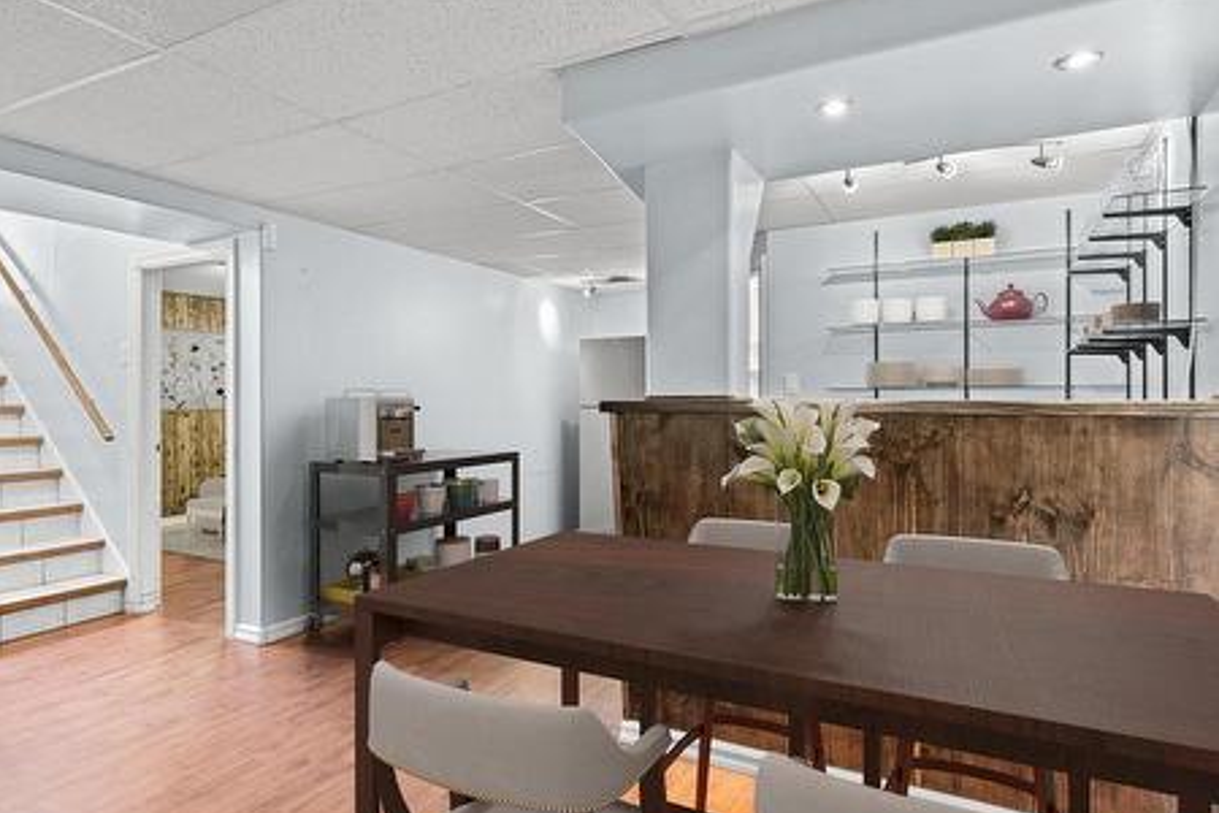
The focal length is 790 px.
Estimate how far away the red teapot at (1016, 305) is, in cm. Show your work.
Edge pixels: (976, 302), (1048, 302)
True size ≈ 38.7 cm
Apparent size = 1048 − 976 = 72 px
Depth = focal length × true size ÷ apparent size = 790 × 38.7 ÷ 72 = 424.6 cm
